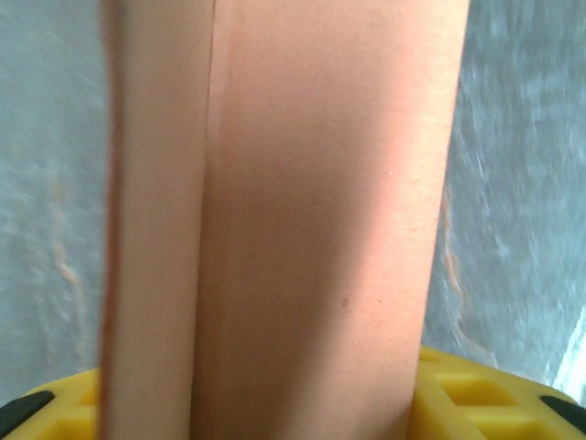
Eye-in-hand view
Operator: distance camera the point at [381, 359]
In m, please.
Robot: 0.063m
Operator: Depth to the point at [468, 77], please. In m, please.
Robot: 0.182m
Operator: depth from camera for the point at [252, 412]
In m, please.
Robot: 0.064m
Operator: the depth at the point at [264, 239] in m?
Robot: 0.061m
Operator: I'm checking: the point at [368, 269] further than 0.03m from the camera?
Robot: yes
Operator: How far is the point at [320, 105] to the point at [368, 269] in m?
Robot: 0.029m
